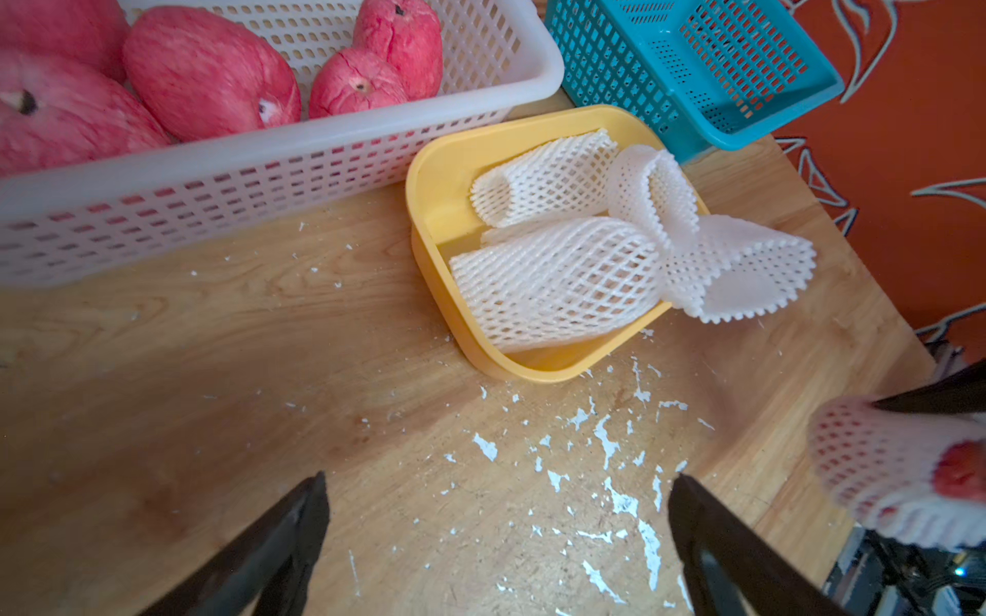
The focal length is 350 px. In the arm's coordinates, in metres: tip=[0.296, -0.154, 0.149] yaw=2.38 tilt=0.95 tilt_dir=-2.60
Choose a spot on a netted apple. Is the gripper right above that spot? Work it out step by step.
Netted apple: pixel (880, 468)
Going straight down, the gripper lands at: (423, 479)
Gap right in the image ≈ 0.236 m
Gap up in the image ≈ 0.004 m
Image right, in the arm's axes = (cos(yaw), sin(yaw)) = (cos(2.38), sin(2.38)) = (-0.724, 0.690)
Image up, in the arm's axes = (-sin(yaw), cos(yaw)) = (-0.690, -0.724)
Move = gap right × image right + gap up × image up = 0.236 × (-0.724, 0.690) + 0.004 × (-0.690, -0.724) = (-0.174, 0.160) m
New position = tip + move = (0.296, -0.154) + (-0.174, 0.160) = (0.122, 0.006) m
Length of the move = √((-0.174)² + 0.160²) = 0.236 m
Lined up (within 0.02 m)? 0.236 ≥ 0.02, so no
